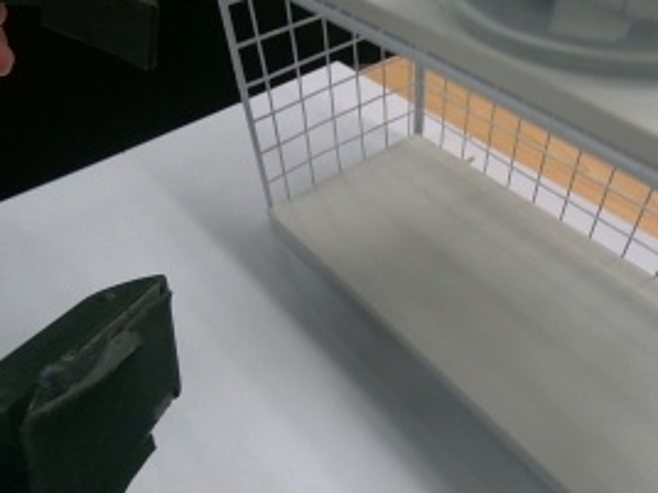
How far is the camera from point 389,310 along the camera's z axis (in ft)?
1.090

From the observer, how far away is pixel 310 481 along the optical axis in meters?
0.278

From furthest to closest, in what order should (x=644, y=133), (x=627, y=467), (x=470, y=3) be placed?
(x=627, y=467) > (x=470, y=3) > (x=644, y=133)

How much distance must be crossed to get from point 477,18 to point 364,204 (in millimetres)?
241

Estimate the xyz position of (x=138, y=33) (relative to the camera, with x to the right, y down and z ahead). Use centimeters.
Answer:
(-6.3, -7.2, 19.0)

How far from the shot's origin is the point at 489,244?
0.361 m

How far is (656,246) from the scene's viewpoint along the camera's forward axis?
358mm

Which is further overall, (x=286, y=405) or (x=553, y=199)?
(x=553, y=199)

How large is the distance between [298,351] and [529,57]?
232 millimetres

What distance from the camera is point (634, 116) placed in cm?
13.3

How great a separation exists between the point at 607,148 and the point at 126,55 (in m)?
0.162

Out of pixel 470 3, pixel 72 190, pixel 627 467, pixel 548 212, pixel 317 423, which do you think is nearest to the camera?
pixel 470 3

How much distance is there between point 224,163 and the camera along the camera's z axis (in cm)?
48.5

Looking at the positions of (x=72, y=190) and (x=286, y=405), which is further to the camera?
(x=72, y=190)

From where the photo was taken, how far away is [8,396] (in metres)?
0.057

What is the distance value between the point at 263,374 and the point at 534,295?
0.175 metres

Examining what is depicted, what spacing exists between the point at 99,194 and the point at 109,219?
0.118 ft

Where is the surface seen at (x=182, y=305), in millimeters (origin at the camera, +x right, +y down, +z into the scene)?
(-98, 40, 374)

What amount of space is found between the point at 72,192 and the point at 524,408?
39.9cm

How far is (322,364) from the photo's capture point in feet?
1.077

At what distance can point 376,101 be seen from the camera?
53.4cm

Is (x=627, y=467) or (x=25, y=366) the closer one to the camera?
(x=25, y=366)

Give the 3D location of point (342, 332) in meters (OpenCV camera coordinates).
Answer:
(0.009, 0.055, 0.343)
